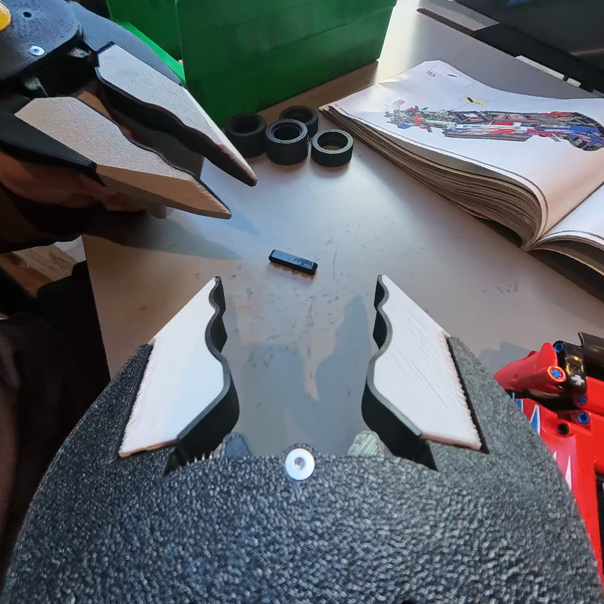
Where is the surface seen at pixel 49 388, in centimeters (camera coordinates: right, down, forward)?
(-18.4, 6.3, 18.5)

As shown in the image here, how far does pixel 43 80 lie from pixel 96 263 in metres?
0.120

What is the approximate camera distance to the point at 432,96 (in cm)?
30.1

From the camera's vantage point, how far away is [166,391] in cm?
7.1

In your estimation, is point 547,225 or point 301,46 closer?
point 547,225

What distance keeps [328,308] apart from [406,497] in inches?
5.61

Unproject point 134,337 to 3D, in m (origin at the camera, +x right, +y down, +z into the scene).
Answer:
(-0.118, 0.025, 0.179)

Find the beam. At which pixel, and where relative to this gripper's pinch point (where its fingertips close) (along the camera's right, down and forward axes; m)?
(293,262), offset (-0.006, -0.017, 0.044)

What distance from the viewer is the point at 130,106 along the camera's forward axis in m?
0.140

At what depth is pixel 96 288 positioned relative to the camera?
0.198 metres

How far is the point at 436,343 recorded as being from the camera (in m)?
0.088

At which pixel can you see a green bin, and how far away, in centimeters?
(277, 49), 26.4 centimeters

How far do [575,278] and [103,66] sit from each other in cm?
33.5

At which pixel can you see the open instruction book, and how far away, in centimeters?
[473, 147], 21.6 centimeters

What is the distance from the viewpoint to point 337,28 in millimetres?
287

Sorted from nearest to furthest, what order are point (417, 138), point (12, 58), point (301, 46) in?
point (12, 58) → point (417, 138) → point (301, 46)

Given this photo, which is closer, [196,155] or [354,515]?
[354,515]

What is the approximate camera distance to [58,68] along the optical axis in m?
0.132

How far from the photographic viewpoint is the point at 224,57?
24.1cm

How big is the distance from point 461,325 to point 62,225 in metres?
0.338
